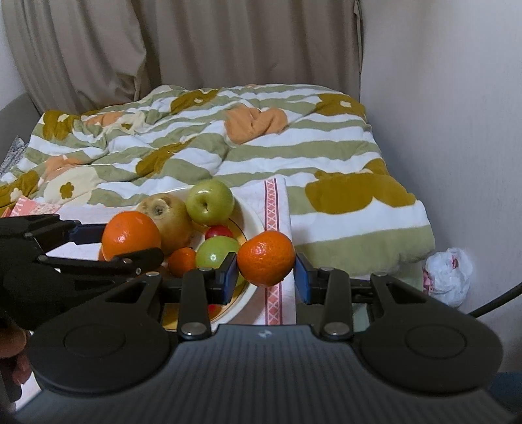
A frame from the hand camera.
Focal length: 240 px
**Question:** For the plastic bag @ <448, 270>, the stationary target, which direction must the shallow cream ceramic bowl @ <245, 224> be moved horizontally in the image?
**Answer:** Right.

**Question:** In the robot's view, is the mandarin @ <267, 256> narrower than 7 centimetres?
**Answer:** Yep.

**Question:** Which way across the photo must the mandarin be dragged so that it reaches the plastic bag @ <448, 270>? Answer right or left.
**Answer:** Right.

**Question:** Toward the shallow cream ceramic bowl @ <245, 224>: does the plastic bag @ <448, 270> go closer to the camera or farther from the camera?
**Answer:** Closer.

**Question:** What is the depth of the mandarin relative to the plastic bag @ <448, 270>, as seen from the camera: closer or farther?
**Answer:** Closer.

